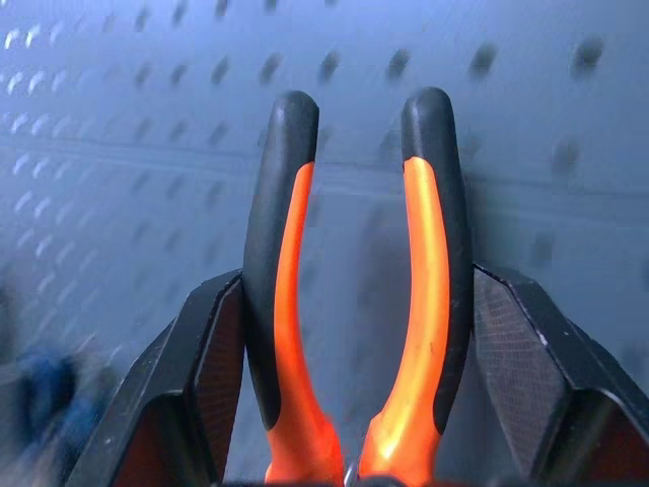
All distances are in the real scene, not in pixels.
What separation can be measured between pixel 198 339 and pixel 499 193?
3.64 inches

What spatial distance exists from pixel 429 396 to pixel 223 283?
0.155 feet

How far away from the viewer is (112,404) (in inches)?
2.37

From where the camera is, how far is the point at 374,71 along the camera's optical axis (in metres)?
0.13

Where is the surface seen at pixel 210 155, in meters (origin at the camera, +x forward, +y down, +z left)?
(0.154, -0.034, 0.043)

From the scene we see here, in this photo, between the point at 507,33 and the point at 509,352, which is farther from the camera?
the point at 507,33

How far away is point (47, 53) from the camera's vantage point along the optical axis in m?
0.19

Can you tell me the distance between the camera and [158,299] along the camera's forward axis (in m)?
0.17

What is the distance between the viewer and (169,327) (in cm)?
7.0

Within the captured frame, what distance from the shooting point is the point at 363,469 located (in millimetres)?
78

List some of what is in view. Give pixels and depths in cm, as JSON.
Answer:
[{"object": "pliers", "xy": [429, 259], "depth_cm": 8.5}]

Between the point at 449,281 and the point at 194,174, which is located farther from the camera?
the point at 194,174

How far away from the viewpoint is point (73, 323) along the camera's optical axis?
0.18 metres

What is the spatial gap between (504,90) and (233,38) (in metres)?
0.10

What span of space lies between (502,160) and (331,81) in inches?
2.41

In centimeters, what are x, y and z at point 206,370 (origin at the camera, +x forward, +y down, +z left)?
(6.6, 2.1, 1.9)

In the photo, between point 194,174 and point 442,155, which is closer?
point 442,155

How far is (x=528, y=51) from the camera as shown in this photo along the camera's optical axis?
0.368 feet
